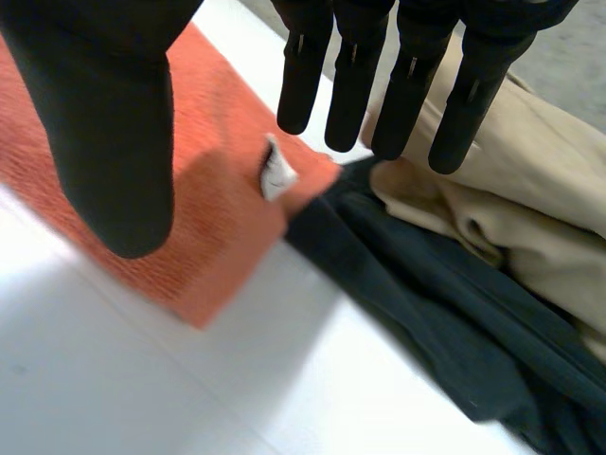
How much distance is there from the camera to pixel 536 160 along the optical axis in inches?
6.43
